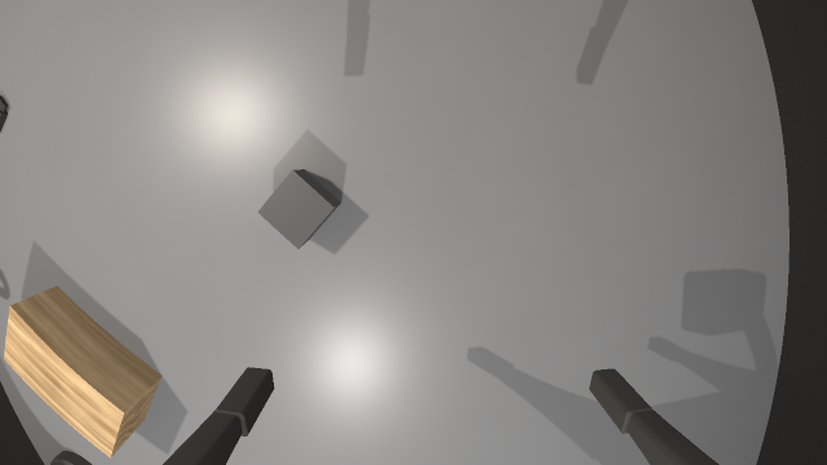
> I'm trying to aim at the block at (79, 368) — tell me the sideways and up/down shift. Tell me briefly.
About 25.7 cm left and 6.8 cm down.
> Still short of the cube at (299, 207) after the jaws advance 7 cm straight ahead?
Yes.
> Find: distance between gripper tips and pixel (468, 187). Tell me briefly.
It's 17.1 cm.
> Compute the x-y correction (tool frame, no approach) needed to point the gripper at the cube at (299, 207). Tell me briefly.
7.4 cm left and 4.5 cm up.
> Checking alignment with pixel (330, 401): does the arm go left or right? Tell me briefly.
From what I can see, left.
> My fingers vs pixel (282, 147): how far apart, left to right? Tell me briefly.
9.4 cm left.
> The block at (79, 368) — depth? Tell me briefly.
Around 22.1 cm.
